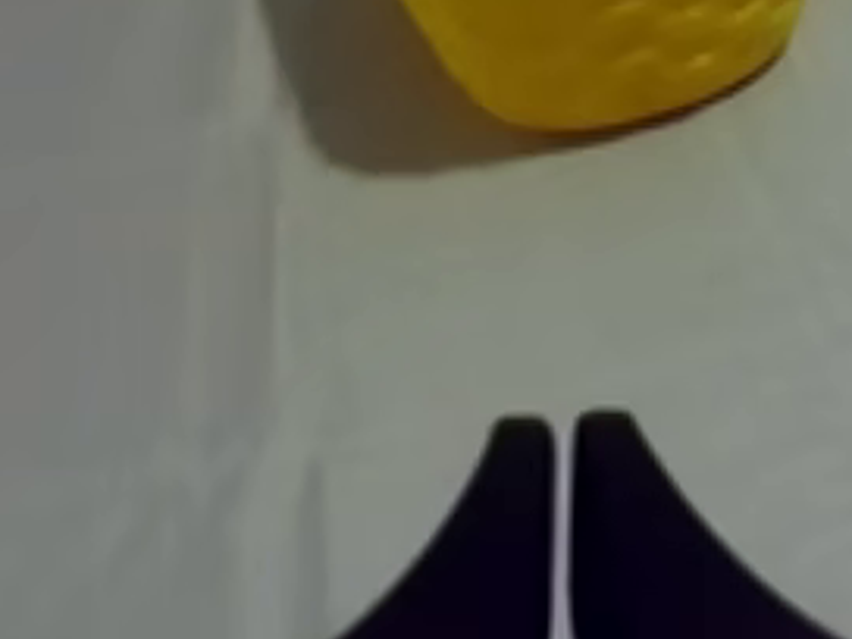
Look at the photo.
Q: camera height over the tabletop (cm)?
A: 29.0 centimeters
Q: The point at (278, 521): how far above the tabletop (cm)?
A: 0.0 centimeters
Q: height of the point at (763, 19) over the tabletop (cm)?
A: 3.1 centimeters
